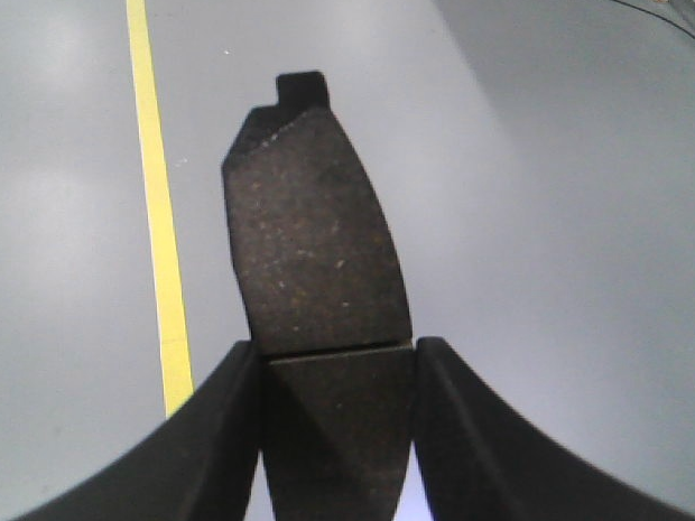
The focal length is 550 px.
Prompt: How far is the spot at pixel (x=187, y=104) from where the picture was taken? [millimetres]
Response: I'd say 1471mm.

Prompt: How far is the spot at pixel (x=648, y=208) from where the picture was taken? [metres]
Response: It's 1.462m away.

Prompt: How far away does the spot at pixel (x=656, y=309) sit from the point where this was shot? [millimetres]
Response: About 1305mm.

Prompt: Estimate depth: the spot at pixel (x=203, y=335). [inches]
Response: 44.9in from the camera.

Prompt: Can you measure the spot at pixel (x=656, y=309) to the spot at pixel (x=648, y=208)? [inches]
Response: The distance is about 11.9in.

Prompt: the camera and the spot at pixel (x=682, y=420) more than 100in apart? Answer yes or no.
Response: No

